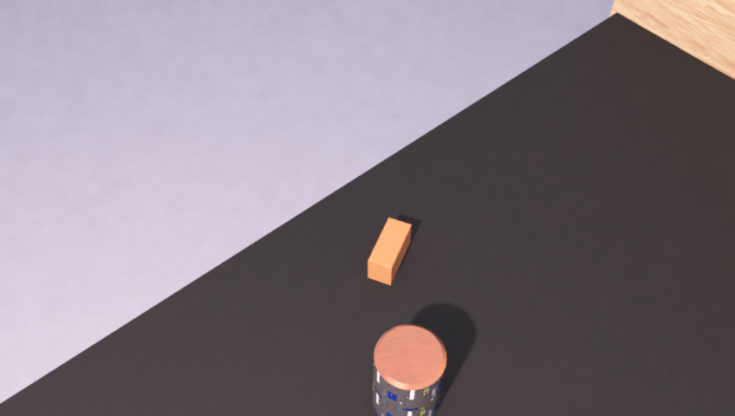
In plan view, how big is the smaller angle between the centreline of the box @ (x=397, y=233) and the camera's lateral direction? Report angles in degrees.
68°

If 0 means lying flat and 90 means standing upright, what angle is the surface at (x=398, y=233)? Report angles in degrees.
0°

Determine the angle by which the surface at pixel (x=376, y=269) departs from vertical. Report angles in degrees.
0°

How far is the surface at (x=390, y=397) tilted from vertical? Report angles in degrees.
0°

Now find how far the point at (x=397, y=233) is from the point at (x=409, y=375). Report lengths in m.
0.241 metres

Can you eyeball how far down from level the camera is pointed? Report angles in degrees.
51°

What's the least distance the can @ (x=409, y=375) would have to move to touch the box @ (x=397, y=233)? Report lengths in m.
0.118 metres

